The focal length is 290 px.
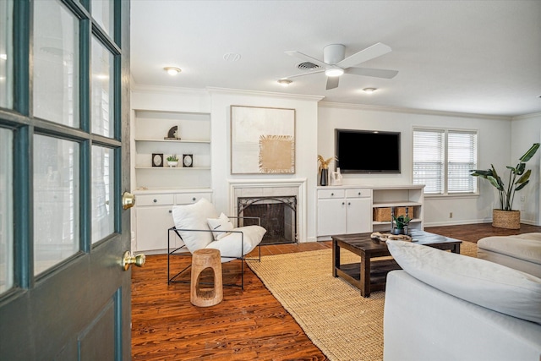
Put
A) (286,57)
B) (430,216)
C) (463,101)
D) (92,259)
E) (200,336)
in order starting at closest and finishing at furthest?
(92,259), (200,336), (286,57), (463,101), (430,216)

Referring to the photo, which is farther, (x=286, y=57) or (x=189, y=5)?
(x=286, y=57)

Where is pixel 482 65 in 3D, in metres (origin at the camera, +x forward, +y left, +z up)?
(3.40, -2.50, 1.36)

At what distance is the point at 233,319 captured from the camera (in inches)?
88.7

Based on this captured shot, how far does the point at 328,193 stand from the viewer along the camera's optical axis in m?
4.83

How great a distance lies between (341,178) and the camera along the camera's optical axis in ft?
17.5

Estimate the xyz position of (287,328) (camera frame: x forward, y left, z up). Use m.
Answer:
(2.12, -0.13, -1.09)

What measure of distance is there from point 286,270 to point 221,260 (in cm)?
85

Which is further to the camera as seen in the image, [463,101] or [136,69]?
[463,101]

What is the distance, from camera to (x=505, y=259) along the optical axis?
252 cm

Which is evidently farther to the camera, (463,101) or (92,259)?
(463,101)

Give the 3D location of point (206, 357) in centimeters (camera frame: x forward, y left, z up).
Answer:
(179, 40, -110)

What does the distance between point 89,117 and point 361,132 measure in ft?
17.6

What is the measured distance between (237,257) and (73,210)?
7.71 ft

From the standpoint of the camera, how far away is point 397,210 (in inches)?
207

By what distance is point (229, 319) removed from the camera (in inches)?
88.7

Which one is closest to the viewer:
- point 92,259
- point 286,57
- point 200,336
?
point 92,259

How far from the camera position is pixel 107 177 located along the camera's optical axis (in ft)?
2.79

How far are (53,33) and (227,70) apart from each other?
10.3 feet

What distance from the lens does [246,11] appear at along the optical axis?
2.24 m

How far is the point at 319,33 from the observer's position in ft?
8.49

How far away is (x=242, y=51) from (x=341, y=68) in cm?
104

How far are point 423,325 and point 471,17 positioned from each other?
2438 millimetres
